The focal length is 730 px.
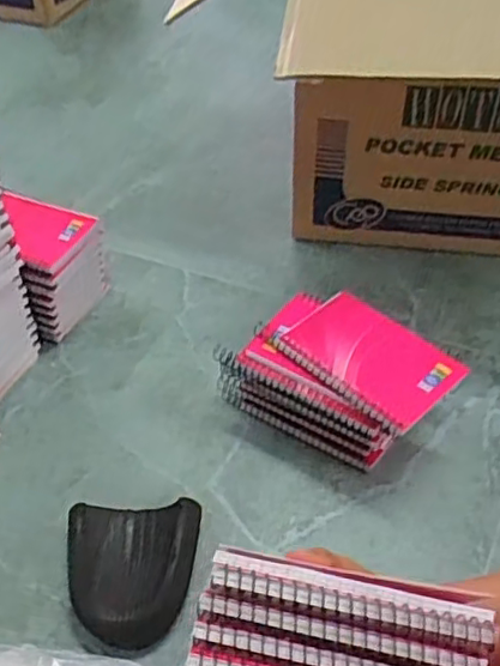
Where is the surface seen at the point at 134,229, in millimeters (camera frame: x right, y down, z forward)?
(-133, -118, 857)

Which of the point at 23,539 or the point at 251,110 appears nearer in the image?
the point at 23,539

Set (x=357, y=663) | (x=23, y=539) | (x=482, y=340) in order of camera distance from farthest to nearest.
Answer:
(x=482, y=340) > (x=23, y=539) > (x=357, y=663)

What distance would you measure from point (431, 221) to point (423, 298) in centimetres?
8.6

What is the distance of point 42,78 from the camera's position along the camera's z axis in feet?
4.043

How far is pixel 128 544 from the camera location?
53.0 centimetres

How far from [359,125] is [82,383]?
36.2cm

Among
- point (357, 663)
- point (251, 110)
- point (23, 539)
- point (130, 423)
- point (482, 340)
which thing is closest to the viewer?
point (357, 663)

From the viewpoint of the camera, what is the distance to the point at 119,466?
0.608m

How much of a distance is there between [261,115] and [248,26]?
0.177 m

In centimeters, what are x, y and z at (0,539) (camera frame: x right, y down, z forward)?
(-19.8, 16.4, 56.1)

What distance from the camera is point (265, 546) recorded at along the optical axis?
556 mm

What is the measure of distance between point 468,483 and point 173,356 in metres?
0.297

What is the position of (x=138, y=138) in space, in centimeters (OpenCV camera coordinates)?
(-14.9, -25.7, 100.1)

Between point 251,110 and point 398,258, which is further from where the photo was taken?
point 251,110

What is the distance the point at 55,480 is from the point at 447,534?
0.324m

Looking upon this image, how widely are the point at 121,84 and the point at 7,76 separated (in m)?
0.228

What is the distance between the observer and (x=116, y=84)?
3.741 ft

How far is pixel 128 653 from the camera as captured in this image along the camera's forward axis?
1.576ft

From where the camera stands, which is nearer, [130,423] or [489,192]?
[130,423]

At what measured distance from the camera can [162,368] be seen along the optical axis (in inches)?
27.30

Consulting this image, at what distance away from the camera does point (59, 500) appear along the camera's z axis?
0.578 m

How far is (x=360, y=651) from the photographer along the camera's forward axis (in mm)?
312
